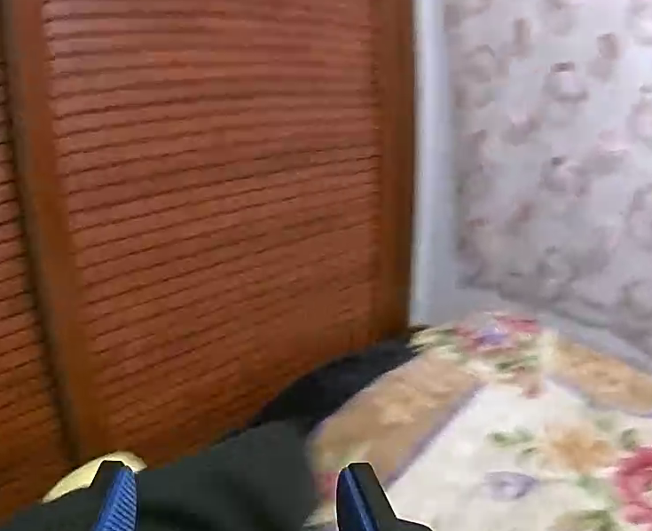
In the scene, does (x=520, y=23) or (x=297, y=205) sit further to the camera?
(x=520, y=23)

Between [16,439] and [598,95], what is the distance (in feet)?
5.414

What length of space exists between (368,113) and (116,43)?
59.4 cm

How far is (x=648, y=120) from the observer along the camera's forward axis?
1396mm

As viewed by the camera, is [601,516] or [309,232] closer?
[601,516]

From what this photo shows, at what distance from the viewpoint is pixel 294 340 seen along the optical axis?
1.116 m

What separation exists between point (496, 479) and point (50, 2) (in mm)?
811

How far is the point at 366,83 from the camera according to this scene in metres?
1.133

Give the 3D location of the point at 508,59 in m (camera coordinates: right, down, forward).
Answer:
(0.587, -0.655, 1.641)

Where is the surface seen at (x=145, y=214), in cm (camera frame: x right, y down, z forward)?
(-25.9, -7.9, 79.9)

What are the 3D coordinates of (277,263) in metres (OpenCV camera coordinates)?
(-0.089, -0.004, 1.038)

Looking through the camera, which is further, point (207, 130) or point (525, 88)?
point (525, 88)

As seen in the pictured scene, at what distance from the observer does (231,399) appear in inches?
40.14

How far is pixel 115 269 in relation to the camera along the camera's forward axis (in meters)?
0.779

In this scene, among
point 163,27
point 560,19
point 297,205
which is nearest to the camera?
point 163,27

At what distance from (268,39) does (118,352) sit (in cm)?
56.8

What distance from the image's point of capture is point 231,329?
986 mm

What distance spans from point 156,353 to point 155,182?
0.899 ft

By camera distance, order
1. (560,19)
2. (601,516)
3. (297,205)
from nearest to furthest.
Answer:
(601,516) < (297,205) < (560,19)

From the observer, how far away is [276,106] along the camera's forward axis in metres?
0.954

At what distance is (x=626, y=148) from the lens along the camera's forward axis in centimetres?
146.2

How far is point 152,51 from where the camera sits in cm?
74.1

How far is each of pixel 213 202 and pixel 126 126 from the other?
20.5 centimetres
